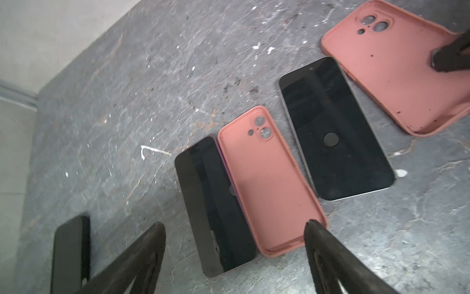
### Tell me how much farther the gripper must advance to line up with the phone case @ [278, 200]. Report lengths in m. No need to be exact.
0.07 meters

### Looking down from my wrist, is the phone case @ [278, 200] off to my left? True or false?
False

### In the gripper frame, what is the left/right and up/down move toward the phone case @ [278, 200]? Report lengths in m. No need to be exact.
Right 0.05 meters / down 0.05 meters

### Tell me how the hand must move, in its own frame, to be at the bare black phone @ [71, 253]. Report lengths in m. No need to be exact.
Left 0.26 meters / down 0.18 meters / forward 0.10 meters

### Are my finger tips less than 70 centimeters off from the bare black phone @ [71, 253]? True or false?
True

